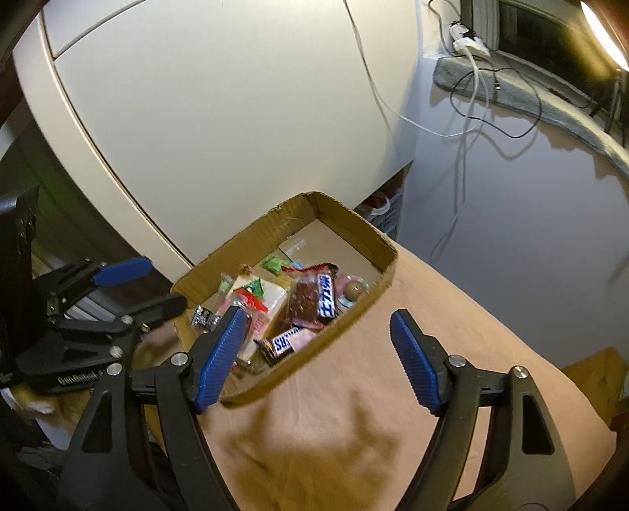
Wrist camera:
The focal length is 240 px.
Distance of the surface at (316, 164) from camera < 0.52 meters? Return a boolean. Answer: true
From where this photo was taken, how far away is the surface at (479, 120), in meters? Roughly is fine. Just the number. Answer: 0.41
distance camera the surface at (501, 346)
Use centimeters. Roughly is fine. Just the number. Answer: 22
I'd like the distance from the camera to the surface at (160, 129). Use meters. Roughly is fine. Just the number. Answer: 0.20
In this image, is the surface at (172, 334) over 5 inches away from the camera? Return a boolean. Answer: true
